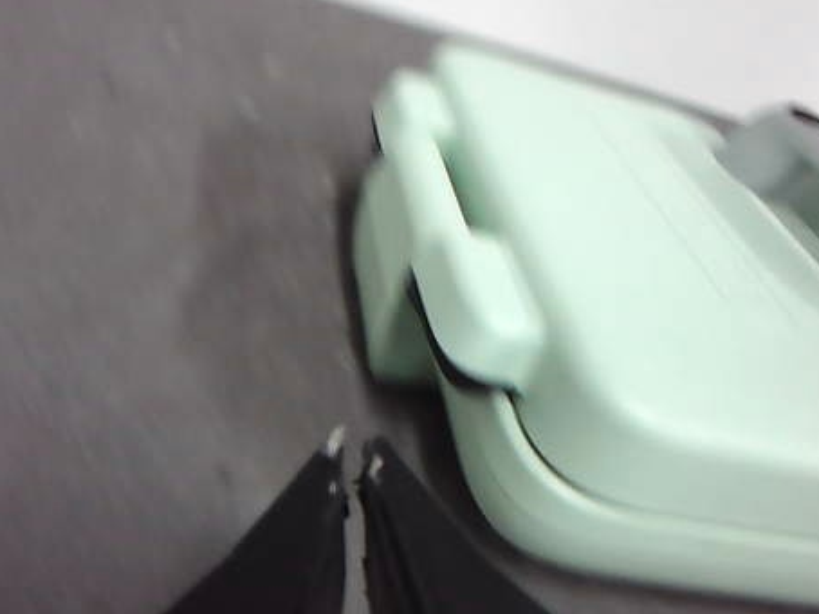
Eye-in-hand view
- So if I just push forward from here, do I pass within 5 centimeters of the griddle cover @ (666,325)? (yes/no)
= No
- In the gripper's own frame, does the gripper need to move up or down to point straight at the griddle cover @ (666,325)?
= down
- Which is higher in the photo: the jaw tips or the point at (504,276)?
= The point at (504,276)
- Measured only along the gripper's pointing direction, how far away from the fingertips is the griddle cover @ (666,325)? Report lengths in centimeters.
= 11.9
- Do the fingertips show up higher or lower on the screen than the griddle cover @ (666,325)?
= Lower
